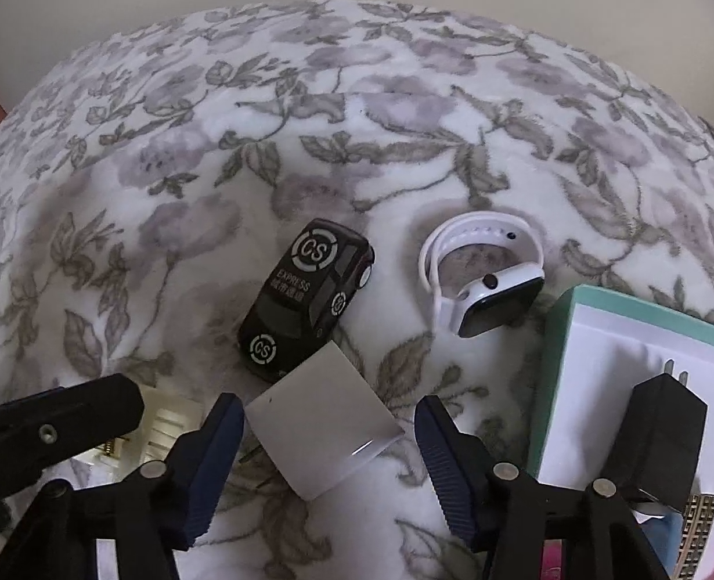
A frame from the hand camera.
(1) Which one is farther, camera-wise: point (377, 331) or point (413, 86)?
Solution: point (413, 86)
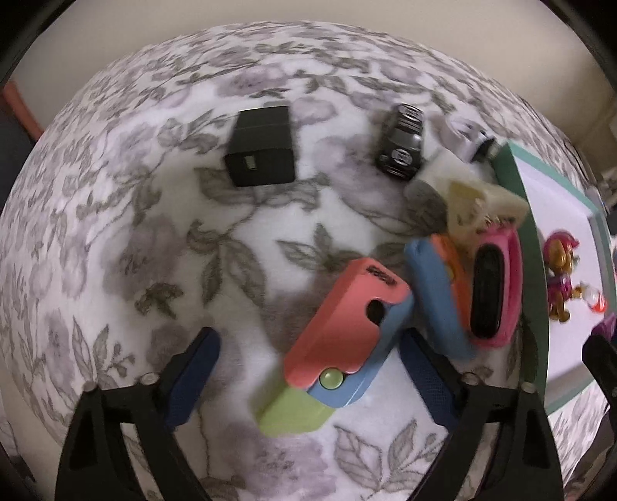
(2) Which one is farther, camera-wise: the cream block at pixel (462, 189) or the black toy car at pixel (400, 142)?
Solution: black toy car
